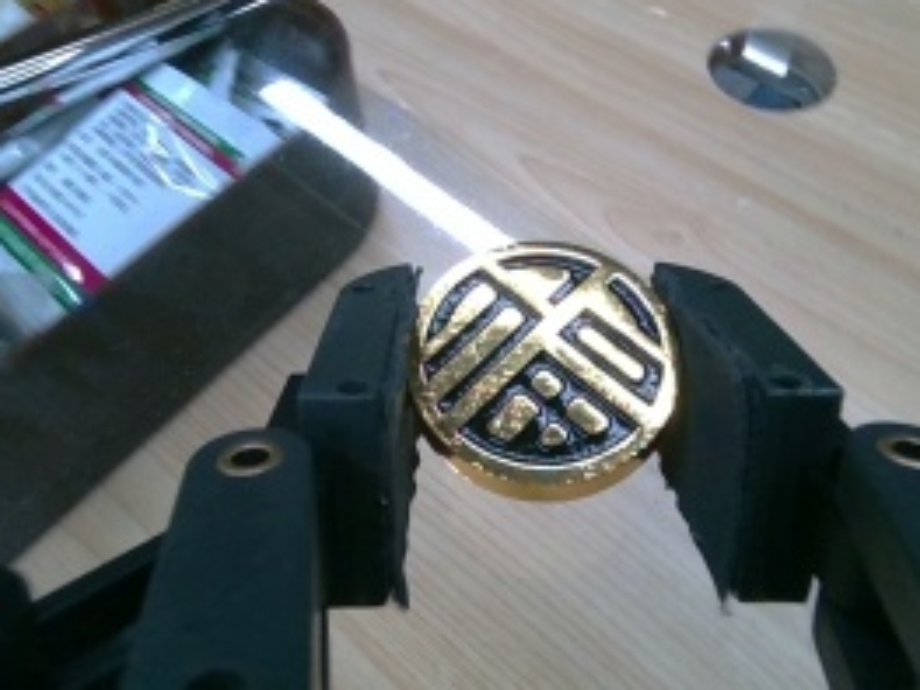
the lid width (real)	0.050 m.
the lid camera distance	0.306 m.
